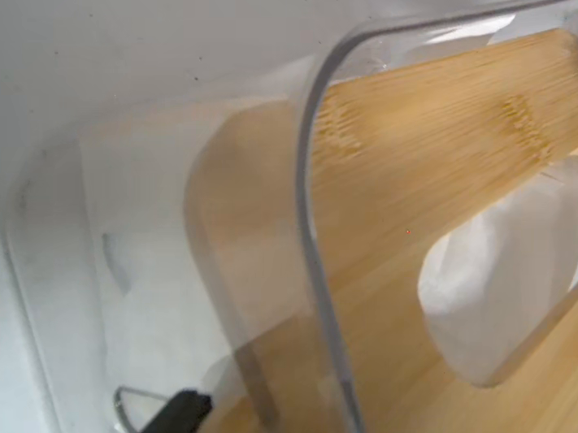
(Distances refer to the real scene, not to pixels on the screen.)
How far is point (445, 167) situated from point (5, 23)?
11.5cm

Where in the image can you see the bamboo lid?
[480, 302]

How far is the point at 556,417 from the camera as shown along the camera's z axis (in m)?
0.122

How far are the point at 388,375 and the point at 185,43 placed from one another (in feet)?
0.398

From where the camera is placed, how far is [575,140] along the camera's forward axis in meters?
0.162

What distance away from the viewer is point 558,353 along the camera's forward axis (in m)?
0.129

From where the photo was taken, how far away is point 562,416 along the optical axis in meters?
0.123

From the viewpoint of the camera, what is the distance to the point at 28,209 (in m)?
0.156

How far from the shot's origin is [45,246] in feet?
0.523

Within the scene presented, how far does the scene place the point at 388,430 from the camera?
10.3cm

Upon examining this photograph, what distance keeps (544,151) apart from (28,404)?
0.147m

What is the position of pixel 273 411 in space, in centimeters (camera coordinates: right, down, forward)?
(-0.1, 2.8, 9.7)

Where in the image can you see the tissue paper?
(499, 259)

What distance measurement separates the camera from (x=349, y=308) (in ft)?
0.353

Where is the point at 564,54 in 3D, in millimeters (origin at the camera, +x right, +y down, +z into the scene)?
(100, -54, 179)
